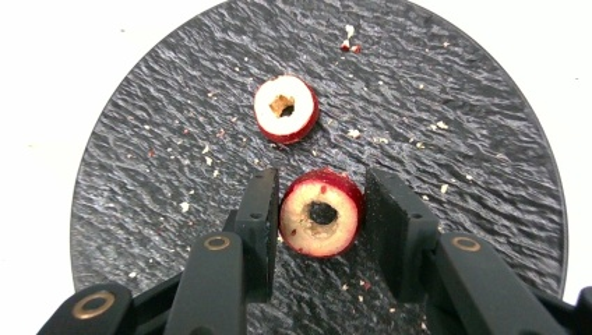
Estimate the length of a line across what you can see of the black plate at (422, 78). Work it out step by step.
Real size ≈ 20.2 cm
Edge pixels: (88, 146), (549, 147)
Size in the image = √((549 - 88)² + (147 - 146)²) = 461 px
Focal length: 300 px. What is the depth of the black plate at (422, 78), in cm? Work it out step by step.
Distance from the camera = focal length · real size / size in the image = 300 · 20.2 / 461 = 13.1 cm
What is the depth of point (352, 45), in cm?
14.1
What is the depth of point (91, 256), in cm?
14.2
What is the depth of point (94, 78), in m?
0.18
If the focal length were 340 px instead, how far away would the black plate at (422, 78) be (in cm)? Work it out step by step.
Distance from the camera = focal length · real size / size in the image = 340 · 20.2 / 461 = 14.9 cm
